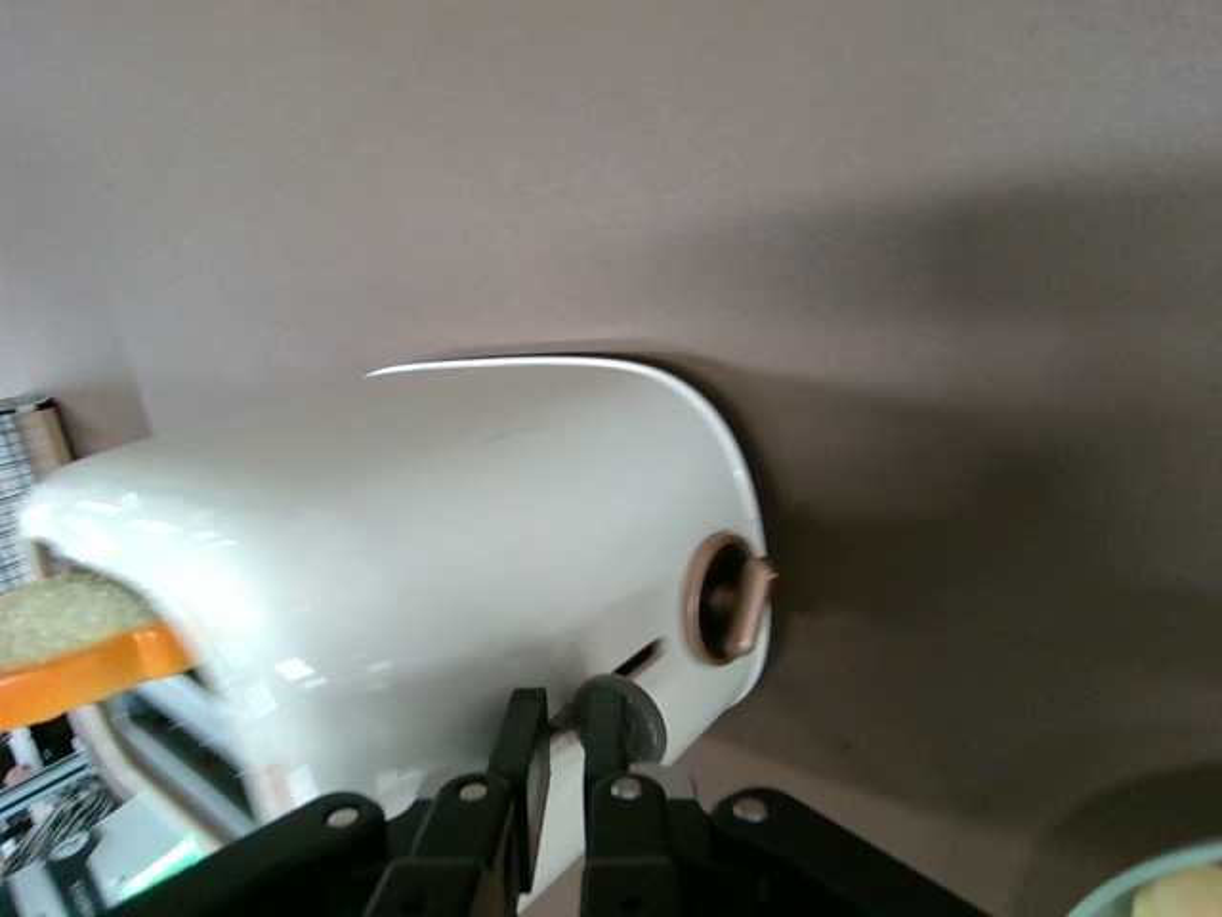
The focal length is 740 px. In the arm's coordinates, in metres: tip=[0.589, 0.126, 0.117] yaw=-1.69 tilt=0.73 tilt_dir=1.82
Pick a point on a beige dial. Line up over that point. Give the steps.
Beige dial: pixel (734, 604)
Going straight down, the gripper lands at: (760, 566)
Offset right in the picture ≈ -0.004 m
Offset up in the picture ≈ -0.011 m
Picture right, in the arm's axes = (cos(yaw), sin(yaw)) = (cos(-1.69), sin(-1.69)) = (-0.119, -0.993)
Picture up, in the arm's axes = (-sin(yaw), cos(yaw)) = (0.993, -0.119)
Move = offset right * picture right + offset up * picture up = -0.004 * (-0.119, -0.993) + (-0.011) * (0.993, -0.119) = (-0.010, 0.005) m
New position = tip + move = (0.589, 0.126) + (-0.010, 0.005) = (0.579, 0.131) m
Distance to move = sqrt((-0.010)^2 + 0.005^2) = 0.011 m
Lined up before the move (within 0.02 m)? 0.011 < 0.02, so yes
